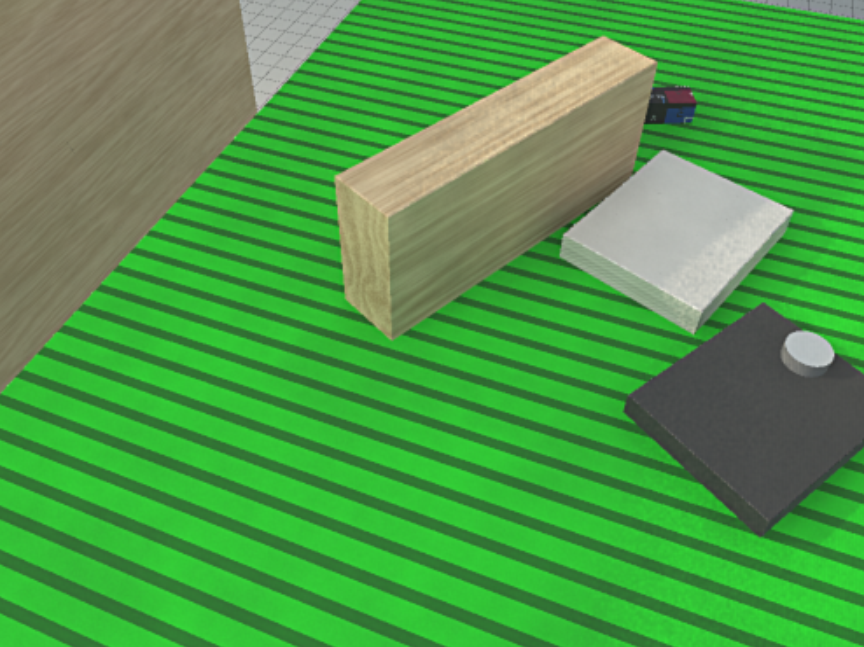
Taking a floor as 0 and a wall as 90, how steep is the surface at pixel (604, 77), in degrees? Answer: 0
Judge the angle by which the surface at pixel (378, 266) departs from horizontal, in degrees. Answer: 90
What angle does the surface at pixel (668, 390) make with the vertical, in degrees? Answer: 90
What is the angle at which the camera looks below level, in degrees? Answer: 49
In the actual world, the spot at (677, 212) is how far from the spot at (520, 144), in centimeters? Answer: 13
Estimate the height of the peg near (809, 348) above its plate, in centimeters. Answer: 1
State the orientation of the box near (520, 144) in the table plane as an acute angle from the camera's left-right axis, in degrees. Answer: 42
